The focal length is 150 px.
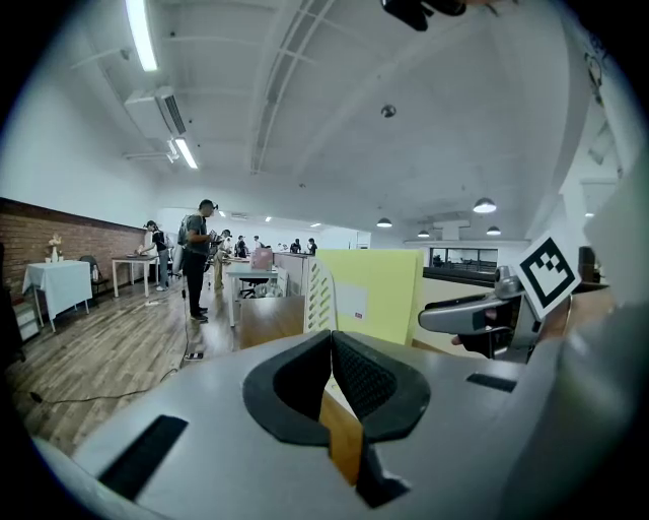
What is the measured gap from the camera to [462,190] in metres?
3.851

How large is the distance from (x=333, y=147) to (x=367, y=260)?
12.736 ft

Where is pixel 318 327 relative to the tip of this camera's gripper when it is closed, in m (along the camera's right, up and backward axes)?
(-0.025, -0.101, -0.216)

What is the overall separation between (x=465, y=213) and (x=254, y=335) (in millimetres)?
7093

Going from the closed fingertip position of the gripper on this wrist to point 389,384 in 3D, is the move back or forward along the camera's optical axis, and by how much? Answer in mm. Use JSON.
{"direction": "back", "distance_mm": 57}

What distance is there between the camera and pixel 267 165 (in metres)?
3.736

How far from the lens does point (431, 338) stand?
18.61 inches

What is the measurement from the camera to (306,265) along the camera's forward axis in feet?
4.999

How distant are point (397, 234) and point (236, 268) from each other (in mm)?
5691

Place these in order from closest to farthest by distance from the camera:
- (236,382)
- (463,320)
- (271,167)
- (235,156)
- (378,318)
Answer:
(236,382) < (463,320) < (378,318) < (235,156) < (271,167)

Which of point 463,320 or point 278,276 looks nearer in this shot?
point 463,320

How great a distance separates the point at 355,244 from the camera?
5.602 meters

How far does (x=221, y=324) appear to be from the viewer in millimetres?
1810

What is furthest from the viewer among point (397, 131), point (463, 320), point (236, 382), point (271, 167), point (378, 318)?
point (271, 167)

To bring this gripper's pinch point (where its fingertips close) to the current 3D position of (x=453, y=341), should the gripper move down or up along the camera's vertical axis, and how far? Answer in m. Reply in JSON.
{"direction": "down", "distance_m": 0.050}

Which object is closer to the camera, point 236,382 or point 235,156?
point 236,382

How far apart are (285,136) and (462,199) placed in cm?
621.8

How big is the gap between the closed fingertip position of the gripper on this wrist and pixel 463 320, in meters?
0.149

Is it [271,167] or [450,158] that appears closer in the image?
[450,158]

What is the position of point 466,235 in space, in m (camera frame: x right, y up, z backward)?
(5.540, 0.934, -4.760)

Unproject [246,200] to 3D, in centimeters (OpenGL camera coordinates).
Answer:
(-242.1, 177.5, -420.4)

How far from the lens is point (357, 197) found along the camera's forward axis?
17.148ft

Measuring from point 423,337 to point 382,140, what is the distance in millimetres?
3750

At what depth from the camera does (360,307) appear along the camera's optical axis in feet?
0.819

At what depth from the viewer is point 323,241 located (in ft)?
17.775

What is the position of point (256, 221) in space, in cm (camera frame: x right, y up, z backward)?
(-233.8, 122.7, -475.9)

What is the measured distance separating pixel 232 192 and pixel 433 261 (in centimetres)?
743.1
